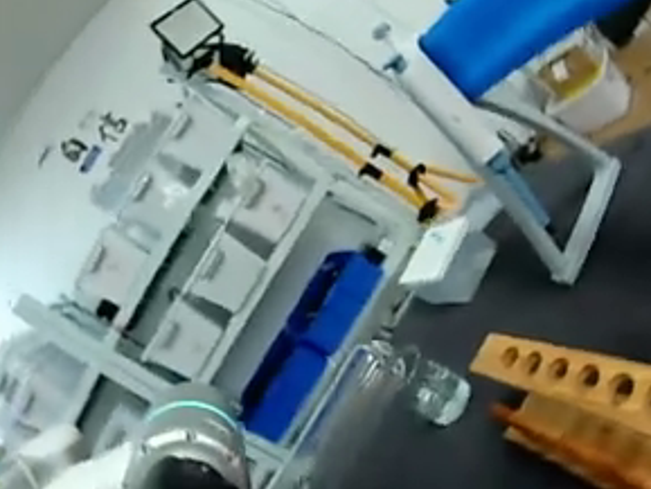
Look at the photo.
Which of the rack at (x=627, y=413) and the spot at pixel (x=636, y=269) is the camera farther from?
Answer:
the spot at pixel (x=636, y=269)
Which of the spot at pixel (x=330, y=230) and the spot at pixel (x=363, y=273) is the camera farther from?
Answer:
the spot at pixel (x=330, y=230)
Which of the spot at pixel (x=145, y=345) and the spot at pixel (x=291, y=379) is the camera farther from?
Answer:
the spot at pixel (x=145, y=345)
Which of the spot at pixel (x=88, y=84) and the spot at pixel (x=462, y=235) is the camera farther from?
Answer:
the spot at pixel (x=88, y=84)
